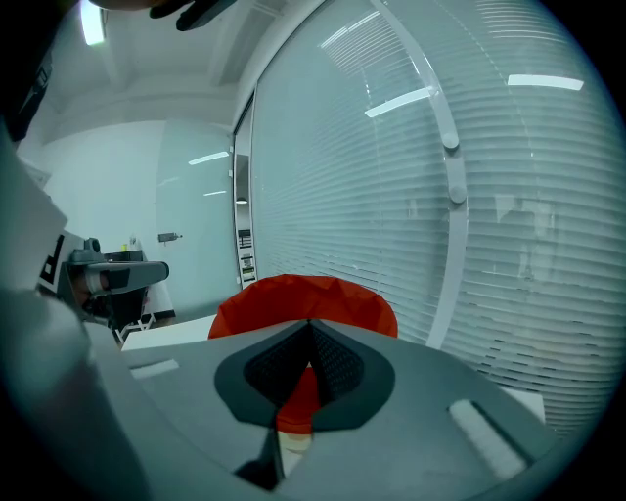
### the depth at point (296, 325)? No need to be exact.
10 cm.

### Which of point (211, 171) and point (369, 262) is at the greater distance from the camera?
Point (211, 171) is farther.

### depth check: point (191, 290) vs point (385, 186), which is farther
That would be point (191, 290).

### Which one is closer up, point (345, 158) or point (197, 278)?
It's point (345, 158).

